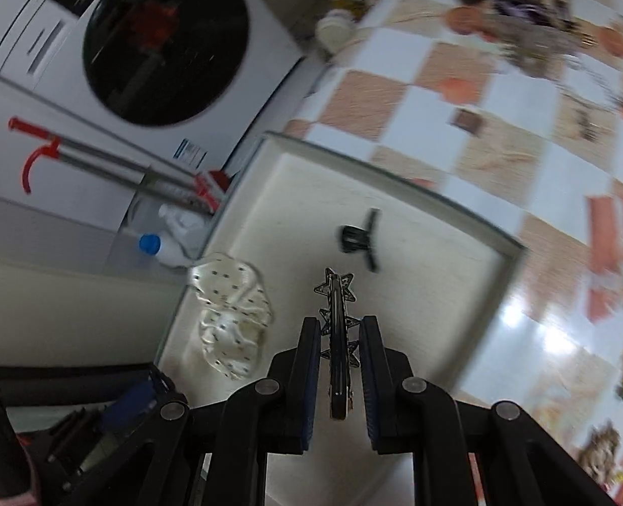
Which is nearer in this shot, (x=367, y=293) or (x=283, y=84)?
(x=367, y=293)

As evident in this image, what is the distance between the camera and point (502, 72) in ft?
0.643

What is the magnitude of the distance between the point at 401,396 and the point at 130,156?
0.902 metres

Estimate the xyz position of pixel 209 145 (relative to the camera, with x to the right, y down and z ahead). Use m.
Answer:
(-0.334, -0.342, 0.919)

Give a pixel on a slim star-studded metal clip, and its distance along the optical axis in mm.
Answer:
(339,334), 126 mm

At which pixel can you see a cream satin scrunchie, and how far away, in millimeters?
(232, 319), 211 millimeters

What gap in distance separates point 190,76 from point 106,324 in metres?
0.680

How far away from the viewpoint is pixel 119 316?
2.093ft

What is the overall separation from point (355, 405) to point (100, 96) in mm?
816

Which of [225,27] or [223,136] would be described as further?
[223,136]

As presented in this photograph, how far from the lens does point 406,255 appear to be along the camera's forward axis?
0.680ft

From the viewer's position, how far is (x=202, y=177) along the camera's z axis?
853 millimetres

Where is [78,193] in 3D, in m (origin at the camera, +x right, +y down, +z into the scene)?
(-0.641, -0.158, 0.659)

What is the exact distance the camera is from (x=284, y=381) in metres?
0.085

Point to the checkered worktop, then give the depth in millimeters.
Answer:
[522,148], 185 millimeters

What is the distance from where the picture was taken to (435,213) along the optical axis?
19.4 cm

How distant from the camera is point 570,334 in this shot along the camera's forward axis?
0.152 m

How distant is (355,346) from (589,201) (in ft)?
0.662

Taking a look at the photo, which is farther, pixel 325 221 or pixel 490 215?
pixel 325 221

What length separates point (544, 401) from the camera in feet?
0.496
